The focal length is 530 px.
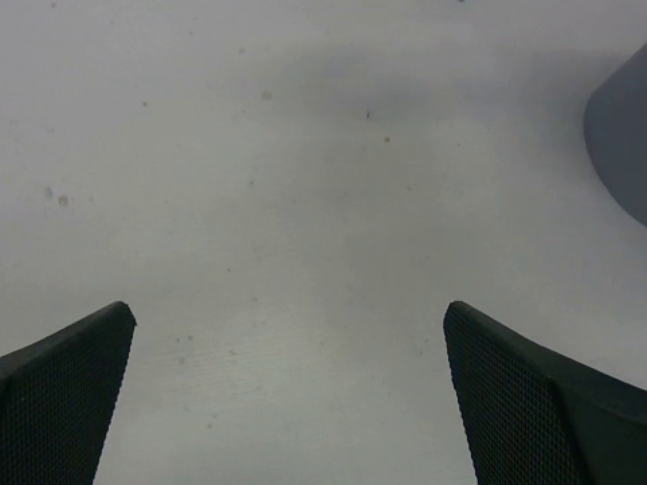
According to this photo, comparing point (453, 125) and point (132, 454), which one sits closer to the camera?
point (132, 454)

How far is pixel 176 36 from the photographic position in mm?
429

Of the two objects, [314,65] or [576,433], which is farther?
[314,65]

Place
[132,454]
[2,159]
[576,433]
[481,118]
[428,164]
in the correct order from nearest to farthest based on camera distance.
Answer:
1. [576,433]
2. [132,454]
3. [2,159]
4. [428,164]
5. [481,118]

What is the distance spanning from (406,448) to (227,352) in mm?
142

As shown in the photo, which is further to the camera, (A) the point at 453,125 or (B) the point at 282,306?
(A) the point at 453,125

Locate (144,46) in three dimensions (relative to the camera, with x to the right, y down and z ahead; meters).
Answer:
(-0.144, -0.157, 0.417)

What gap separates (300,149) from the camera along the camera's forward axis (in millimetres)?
426

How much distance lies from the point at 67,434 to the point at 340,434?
0.874 feet

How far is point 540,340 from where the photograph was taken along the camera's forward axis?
428 millimetres

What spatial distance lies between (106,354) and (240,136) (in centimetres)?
30.3

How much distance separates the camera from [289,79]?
0.448 metres

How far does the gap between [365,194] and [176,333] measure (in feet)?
0.609

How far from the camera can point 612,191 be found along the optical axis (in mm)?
510

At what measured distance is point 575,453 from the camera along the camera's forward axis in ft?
0.251

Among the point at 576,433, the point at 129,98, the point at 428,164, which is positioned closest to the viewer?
the point at 576,433

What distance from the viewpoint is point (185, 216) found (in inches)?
14.84

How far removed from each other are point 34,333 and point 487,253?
0.346 meters

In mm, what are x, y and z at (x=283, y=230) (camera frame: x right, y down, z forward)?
(-30, -9, 396)

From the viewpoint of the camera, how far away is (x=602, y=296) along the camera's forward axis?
18.29 inches

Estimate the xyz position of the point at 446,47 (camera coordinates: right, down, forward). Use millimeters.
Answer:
(120, -190, 517)

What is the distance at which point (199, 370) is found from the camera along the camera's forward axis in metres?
0.342

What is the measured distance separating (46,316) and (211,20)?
27.6cm
